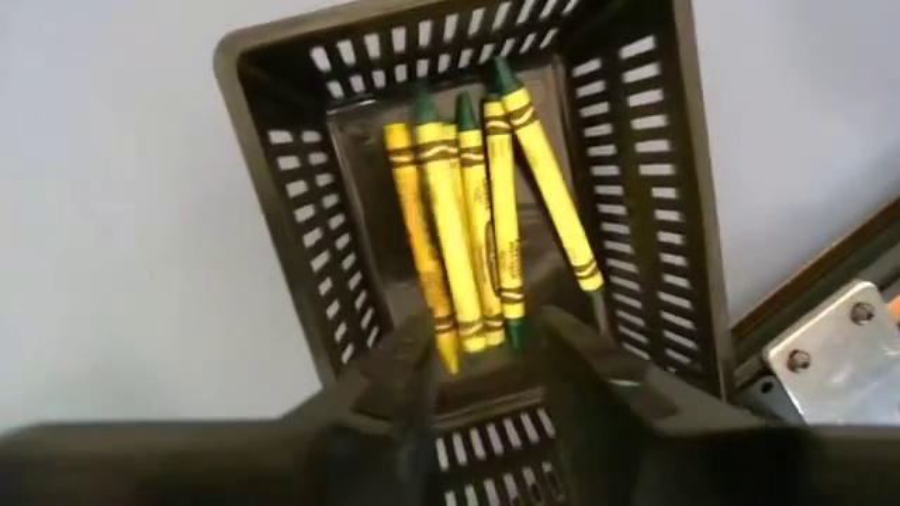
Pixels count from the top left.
how far is the hand from the yellow-green crayon @ (470, 139) at the finger tips
Use m.
Approximately 0.066 meters.
how far is the hand from the yellow crayon @ (398, 139) at the finger tips
Use m.
Approximately 0.070 meters.
